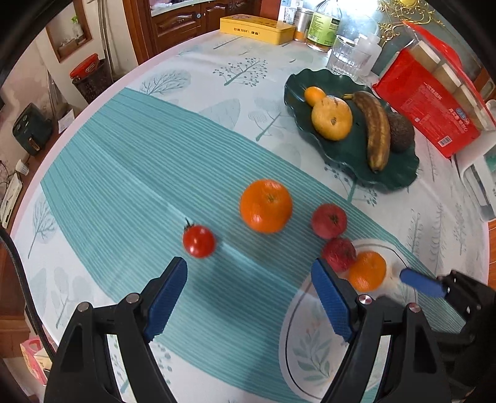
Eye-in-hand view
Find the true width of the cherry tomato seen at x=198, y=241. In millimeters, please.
29
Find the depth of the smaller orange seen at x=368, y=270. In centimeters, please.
14.0
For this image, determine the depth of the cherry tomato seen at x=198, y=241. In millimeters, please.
147
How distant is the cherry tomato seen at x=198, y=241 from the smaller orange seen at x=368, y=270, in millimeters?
150
